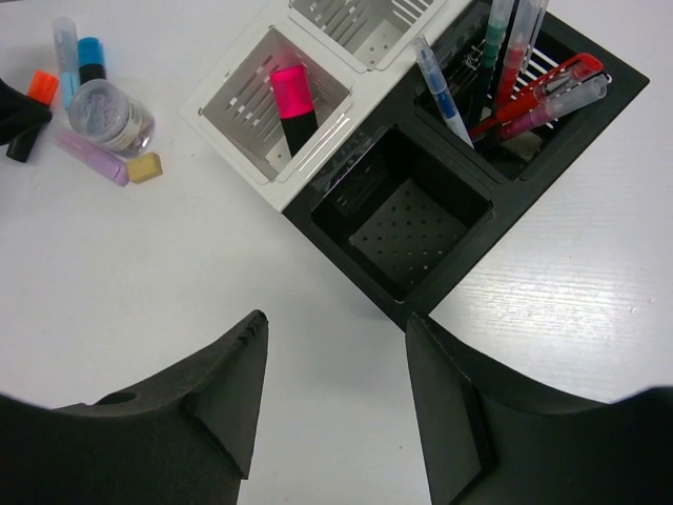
Give me the depth of point [375, 37]. Use meters.
0.362 m
Camera-to-point [465, 18] range? Use meters.
0.241 m
dist point [63, 201] to point [375, 37]? Use meters.
0.377 m
